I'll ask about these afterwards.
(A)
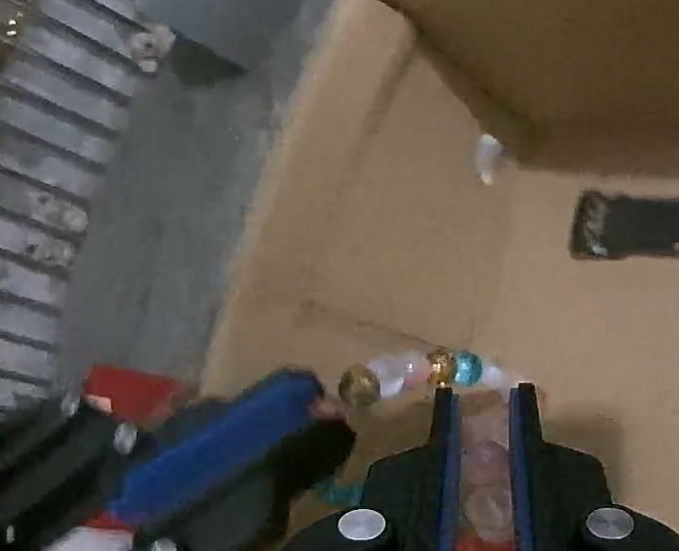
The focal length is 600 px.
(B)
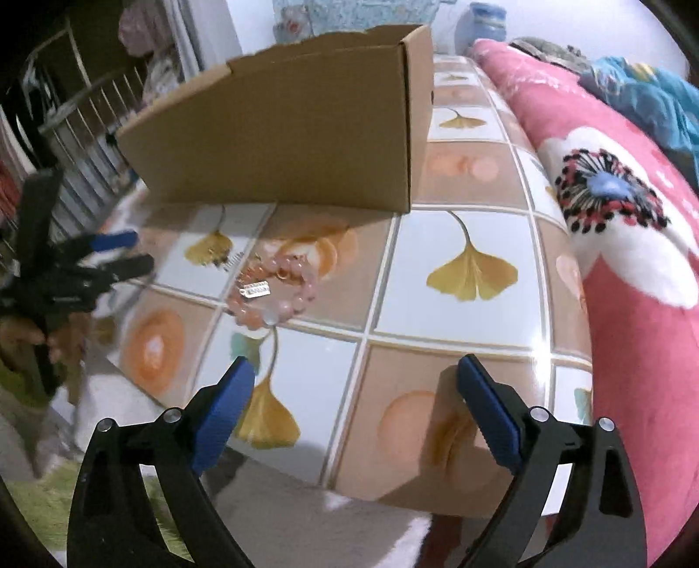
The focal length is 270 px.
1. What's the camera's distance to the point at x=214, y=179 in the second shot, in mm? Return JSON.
{"result_mm": 195}
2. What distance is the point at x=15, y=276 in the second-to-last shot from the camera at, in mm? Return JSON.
{"result_mm": 2263}
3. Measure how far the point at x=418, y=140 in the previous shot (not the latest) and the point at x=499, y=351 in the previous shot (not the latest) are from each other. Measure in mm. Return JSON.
{"result_mm": 85}
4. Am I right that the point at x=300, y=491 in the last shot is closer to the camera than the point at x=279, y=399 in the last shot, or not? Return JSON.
{"result": true}
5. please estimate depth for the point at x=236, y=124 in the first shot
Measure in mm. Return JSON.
{"result_mm": 1546}
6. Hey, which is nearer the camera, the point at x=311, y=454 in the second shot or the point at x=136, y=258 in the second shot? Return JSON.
{"result": "point at x=311, y=454 in the second shot"}
